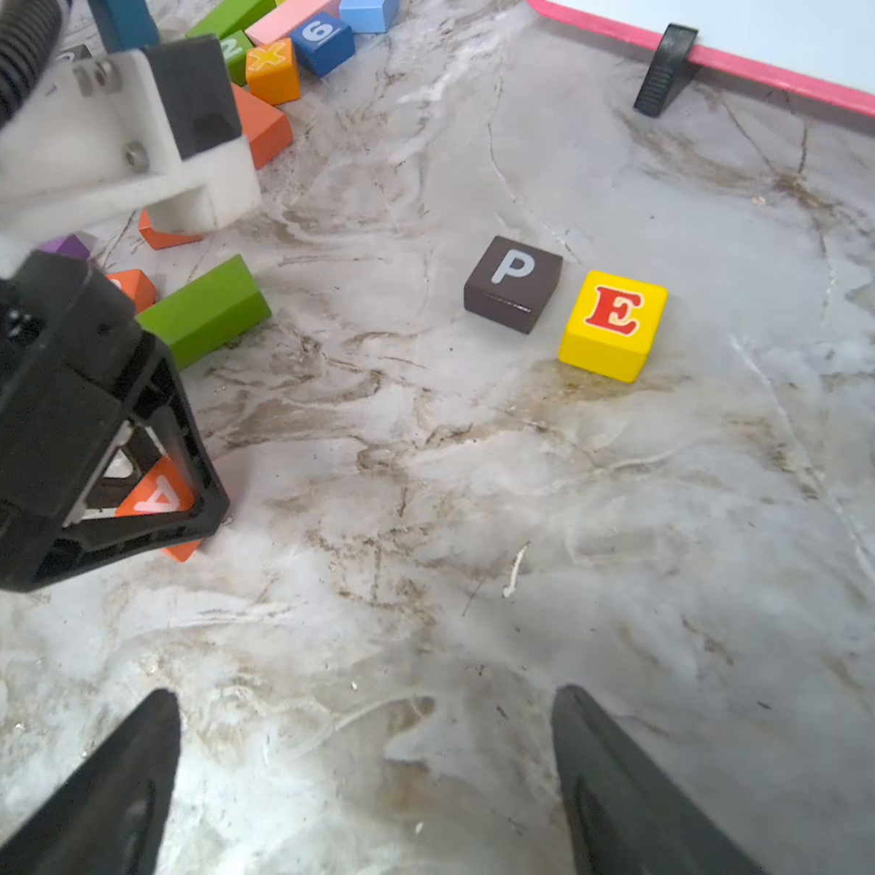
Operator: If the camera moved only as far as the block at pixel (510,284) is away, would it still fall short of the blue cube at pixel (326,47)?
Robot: Yes.
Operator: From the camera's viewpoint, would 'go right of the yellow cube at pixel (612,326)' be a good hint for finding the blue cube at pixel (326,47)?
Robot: No.
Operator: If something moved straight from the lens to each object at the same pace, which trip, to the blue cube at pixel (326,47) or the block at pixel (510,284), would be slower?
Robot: The blue cube.
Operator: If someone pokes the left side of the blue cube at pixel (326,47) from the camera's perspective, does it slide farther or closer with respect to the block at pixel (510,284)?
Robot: Closer.
